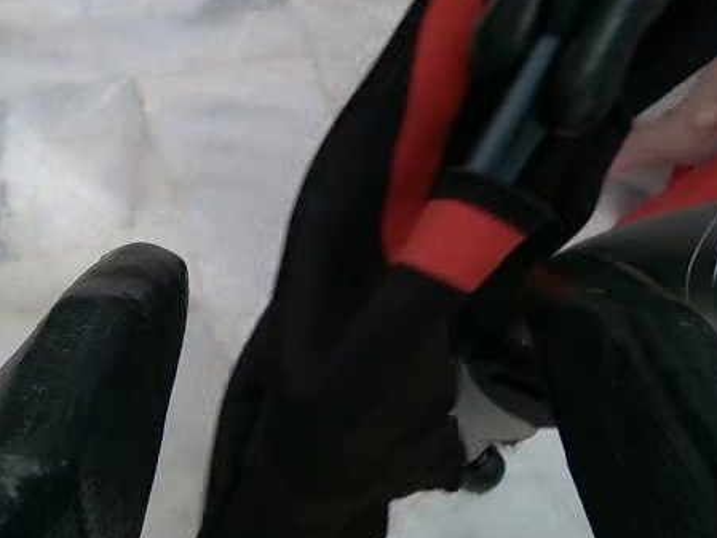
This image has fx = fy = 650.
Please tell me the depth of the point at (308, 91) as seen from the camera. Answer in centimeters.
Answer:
95.4 cm.
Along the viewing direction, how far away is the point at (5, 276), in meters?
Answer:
Depth: 0.753 m.
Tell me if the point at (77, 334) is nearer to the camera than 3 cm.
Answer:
no
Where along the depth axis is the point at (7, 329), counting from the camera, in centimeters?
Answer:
The point at (7, 329) sits about 73.2 cm away.
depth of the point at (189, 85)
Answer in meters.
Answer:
Depth: 0.908 m.
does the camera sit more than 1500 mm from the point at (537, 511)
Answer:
no
